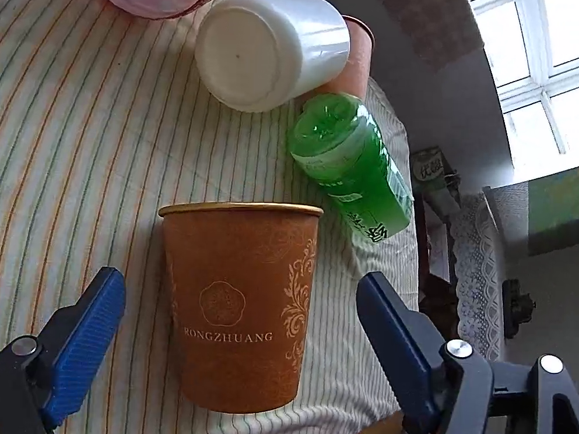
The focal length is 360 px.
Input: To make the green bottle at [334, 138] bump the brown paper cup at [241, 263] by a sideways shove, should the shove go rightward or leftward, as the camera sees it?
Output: leftward
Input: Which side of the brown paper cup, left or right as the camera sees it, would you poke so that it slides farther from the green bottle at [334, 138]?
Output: right
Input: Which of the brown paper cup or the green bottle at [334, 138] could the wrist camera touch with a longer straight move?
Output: the green bottle
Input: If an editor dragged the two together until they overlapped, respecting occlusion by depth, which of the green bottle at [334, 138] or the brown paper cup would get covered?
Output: the green bottle
